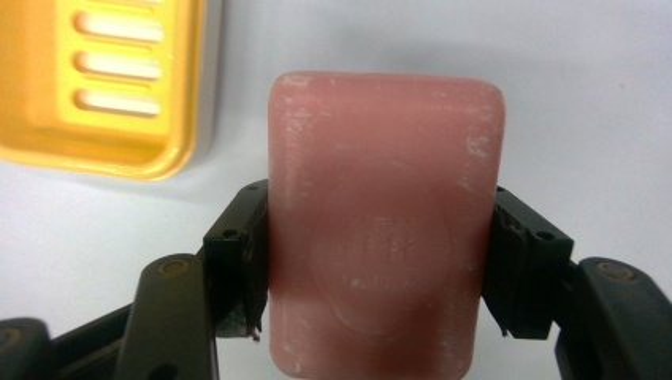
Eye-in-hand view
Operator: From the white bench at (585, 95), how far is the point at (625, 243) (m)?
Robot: I get 0.081m.
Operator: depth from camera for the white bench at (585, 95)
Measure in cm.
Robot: 16.7cm or so.
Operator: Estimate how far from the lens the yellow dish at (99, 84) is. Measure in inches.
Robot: I'd say 6.2in.
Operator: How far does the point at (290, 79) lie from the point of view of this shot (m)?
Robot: Approximately 0.066m.
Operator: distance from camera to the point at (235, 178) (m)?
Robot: The camera is 0.178m from the point at (235, 178).
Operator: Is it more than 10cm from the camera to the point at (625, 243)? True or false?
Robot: true
